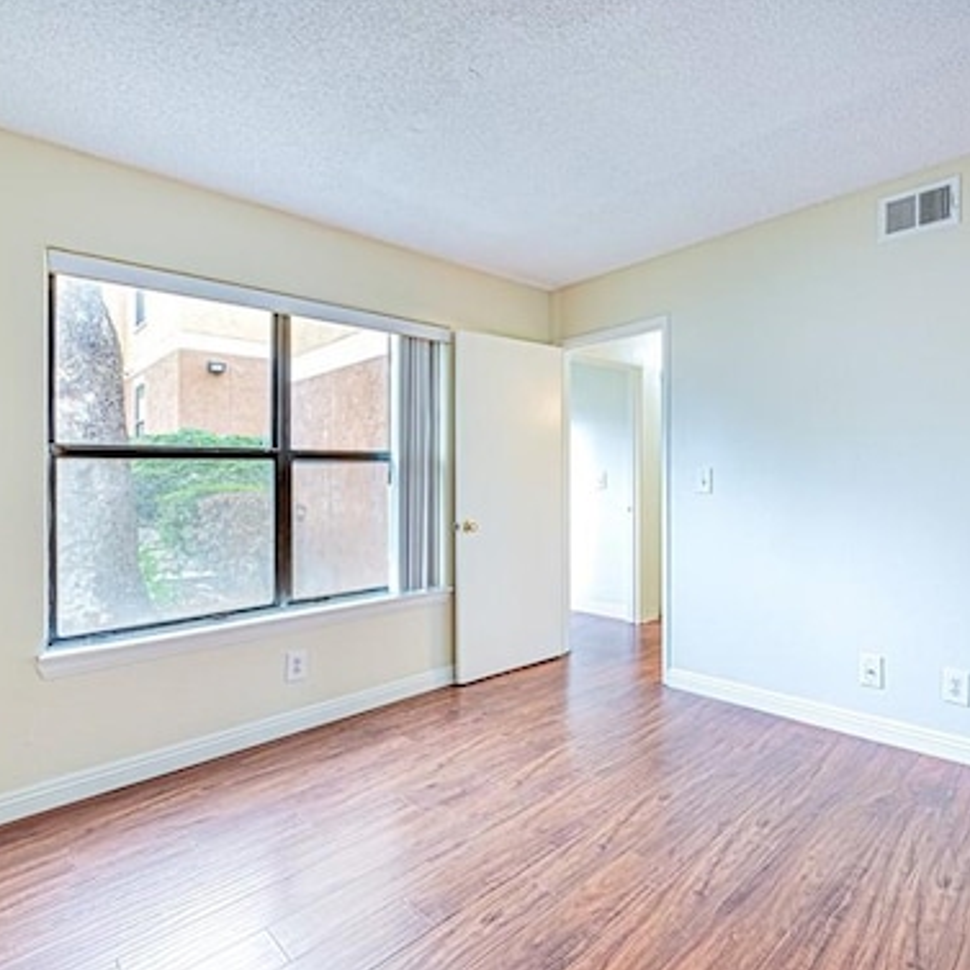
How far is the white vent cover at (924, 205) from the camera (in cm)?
265.8
